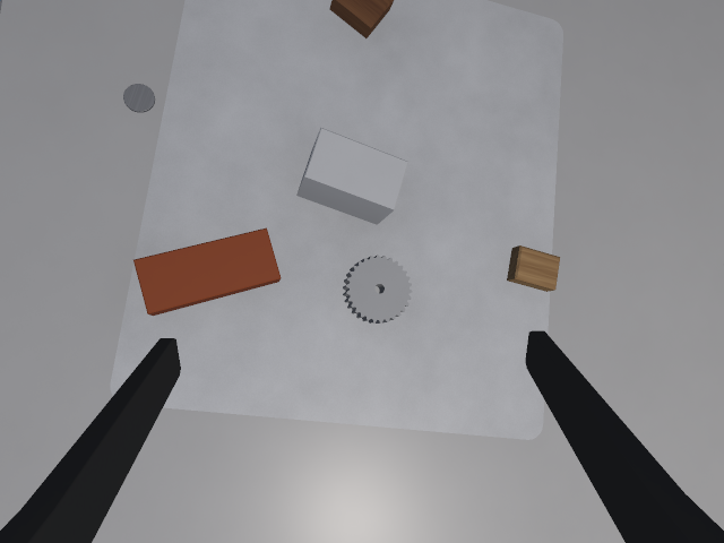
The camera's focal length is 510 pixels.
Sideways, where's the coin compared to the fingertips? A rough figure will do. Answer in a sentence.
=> Lining my fingers up with the coin takes a sideways move of 0.13 meters left.
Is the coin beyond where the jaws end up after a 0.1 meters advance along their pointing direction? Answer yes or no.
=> Yes
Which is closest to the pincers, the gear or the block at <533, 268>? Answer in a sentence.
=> Of the gear and the block at <533, 268>, the one closer to the gripper's fingertips is the gear.
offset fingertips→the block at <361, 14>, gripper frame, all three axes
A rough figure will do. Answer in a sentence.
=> In the end effector's own frame, reaching the block at <361, 14> takes a move of 0.01 meters right, 0.11 meters up and 0.27 meters forward.
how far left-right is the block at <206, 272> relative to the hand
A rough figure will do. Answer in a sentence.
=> The arm's lateral step to align the jaws with the block at <206, 272> is 0.08 meters left.
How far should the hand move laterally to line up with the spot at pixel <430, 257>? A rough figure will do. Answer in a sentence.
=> The horizontal offset in the image from the tool tip to the spot at pixel <430, 257> is 0.05 meters right.
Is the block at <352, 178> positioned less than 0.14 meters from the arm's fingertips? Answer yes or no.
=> No
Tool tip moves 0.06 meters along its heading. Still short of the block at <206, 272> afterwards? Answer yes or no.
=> Yes
